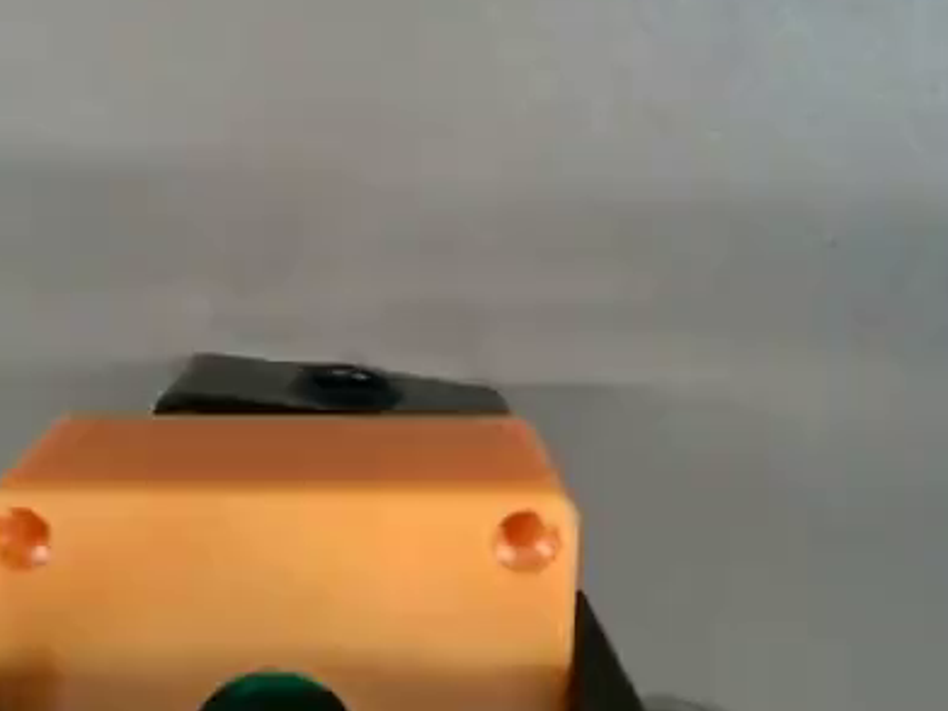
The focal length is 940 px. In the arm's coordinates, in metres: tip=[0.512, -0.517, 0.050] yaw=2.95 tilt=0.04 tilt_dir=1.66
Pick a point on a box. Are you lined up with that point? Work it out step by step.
Box: at (277, 683)
Spot straight below the gripper: (296, 612)
Gap right in the image ~ 0.000 m
Gap up in the image ~ 0.009 m, ignoring height (the point only appears below the landing spot because of the viewpoint)
Image right, in the arm's axes = (cos(yaw), sin(yaw)) = (cos(2.95), sin(2.95)) = (-0.982, 0.190)
Image up, in the arm's axes = (-sin(yaw), cos(yaw)) = (-0.190, -0.982)
Move = gap right * image right + gap up * image up = 0.000 * (-0.982, 0.190) + 0.009 * (-0.190, -0.982) = (-0.002, -0.009) m
Goal = tip + move = (0.512, -0.517) + (-0.002, -0.009) = (0.510, -0.526) m
Distance to move = sqrt((-0.002)**2 + (-0.009)**2) = 0.009 m
Lined up (within 0.02 m)? 0.009 < 0.02, so yes
